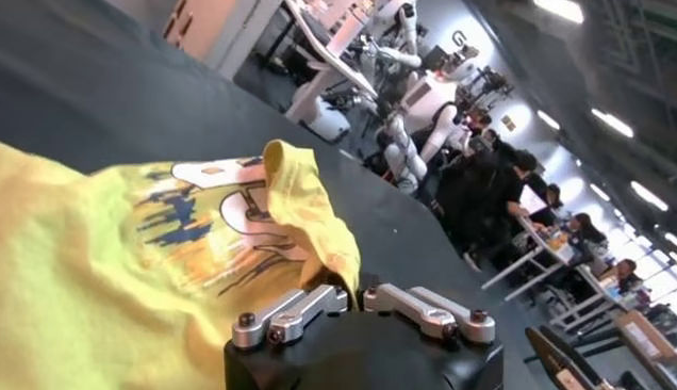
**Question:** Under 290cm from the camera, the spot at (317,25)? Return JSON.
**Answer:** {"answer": true}

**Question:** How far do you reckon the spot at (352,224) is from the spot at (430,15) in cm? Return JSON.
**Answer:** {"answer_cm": 722.5}

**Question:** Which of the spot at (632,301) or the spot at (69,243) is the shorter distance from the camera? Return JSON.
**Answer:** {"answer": "spot at (69,243)"}

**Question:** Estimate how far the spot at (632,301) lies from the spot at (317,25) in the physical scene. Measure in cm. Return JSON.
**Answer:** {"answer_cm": 405.2}

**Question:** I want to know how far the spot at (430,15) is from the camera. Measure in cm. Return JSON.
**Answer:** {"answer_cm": 662.0}

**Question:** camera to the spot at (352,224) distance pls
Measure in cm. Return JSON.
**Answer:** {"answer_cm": 51.1}

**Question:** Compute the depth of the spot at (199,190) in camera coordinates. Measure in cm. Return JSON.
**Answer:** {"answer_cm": 31.5}

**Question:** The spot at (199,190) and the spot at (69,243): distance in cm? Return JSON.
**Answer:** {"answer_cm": 11.8}

